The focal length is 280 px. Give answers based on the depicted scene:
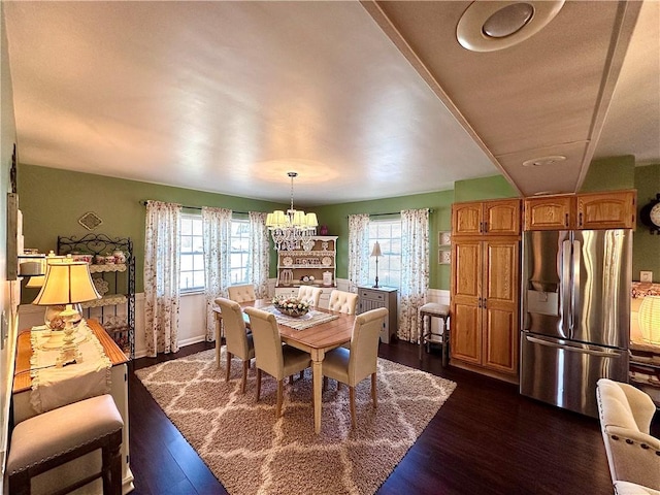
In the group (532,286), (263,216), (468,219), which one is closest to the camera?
(532,286)

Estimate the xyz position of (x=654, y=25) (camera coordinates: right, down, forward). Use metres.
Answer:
(1.33, -0.91, 1.15)

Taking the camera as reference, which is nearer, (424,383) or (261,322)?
(261,322)

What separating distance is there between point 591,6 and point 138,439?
3544 millimetres

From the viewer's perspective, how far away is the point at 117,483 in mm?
1592

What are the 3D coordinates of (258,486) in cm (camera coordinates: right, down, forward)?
(-49, 162, 190)

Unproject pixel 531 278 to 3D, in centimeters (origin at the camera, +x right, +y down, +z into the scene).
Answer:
(215, 34, 299)

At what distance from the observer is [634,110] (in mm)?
1879

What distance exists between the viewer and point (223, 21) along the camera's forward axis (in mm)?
1103

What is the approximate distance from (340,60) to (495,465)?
2881mm

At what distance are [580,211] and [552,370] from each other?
163 cm

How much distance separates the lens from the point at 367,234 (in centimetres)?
553

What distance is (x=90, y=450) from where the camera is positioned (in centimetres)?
152

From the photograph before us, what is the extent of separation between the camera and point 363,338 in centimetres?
255

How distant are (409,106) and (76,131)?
257 cm

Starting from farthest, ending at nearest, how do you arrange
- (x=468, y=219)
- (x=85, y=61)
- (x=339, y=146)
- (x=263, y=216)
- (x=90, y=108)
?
(x=263, y=216)
(x=468, y=219)
(x=339, y=146)
(x=90, y=108)
(x=85, y=61)

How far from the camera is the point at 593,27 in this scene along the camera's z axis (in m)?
0.72

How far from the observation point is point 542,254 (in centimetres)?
293

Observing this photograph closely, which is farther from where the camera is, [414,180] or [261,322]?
[414,180]

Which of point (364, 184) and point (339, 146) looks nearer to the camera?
point (339, 146)

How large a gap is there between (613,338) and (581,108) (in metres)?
2.55

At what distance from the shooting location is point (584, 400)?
2.68m

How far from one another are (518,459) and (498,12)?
9.32ft
